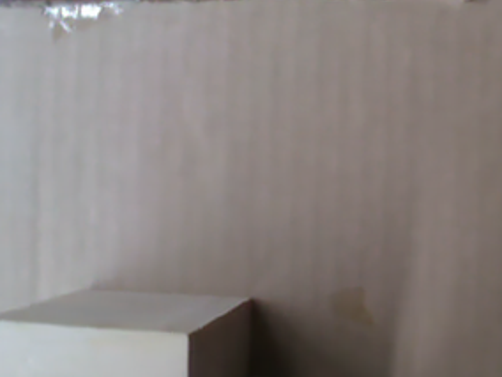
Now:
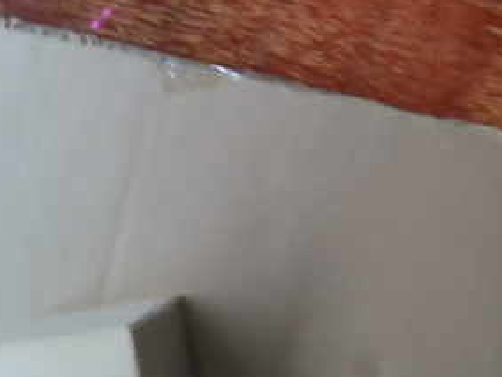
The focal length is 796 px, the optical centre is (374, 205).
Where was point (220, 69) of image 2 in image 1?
[109, 3]
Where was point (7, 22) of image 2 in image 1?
out of view
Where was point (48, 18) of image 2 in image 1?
out of view
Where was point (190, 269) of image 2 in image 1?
[123, 233]
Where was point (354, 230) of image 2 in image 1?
[295, 148]
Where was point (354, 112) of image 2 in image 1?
[267, 12]
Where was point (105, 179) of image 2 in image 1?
[13, 152]
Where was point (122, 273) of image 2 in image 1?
[52, 253]
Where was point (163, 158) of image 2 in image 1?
[69, 114]
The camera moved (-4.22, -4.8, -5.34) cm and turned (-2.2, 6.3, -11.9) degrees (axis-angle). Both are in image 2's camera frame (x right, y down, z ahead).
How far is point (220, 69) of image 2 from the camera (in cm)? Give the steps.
Same point in image 1: (109, 3)
Lens distortion: small
Without the rotation = (109, 3) rotated by (2.2, -6.3, 11.9) degrees = (59, -101)
Parallax in y = -101 - 69 = -170 px
Pixels from centre = -101 - 205 = -306 px
Depth = (focal length * move down - pixels from centre * move ahead) / parallax = (796 * (-4.8) - (-306) * (-5.34)) / (-170) = (-3820.8 - 1634.04) / (-170) = -5454.84 / (-170) = 32.1 cm
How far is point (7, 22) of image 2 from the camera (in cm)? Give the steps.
Same point in image 1: out of view, so can't triangulate
Depth by eye ~ 31.9 cm
